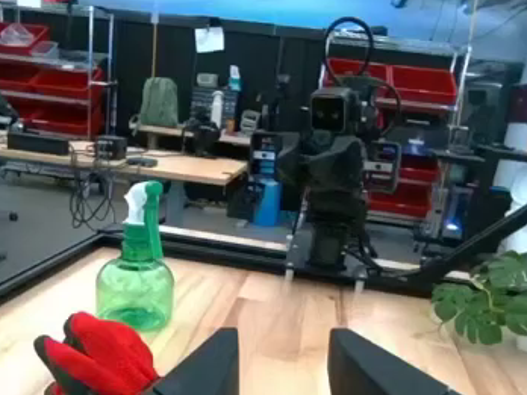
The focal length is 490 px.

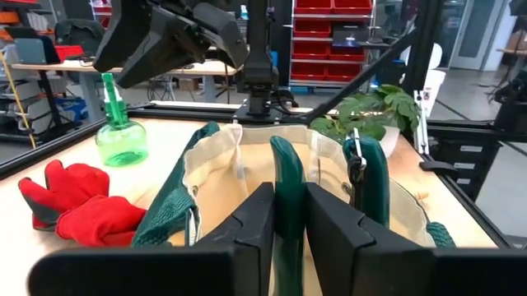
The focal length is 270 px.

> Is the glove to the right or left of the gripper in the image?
Left.
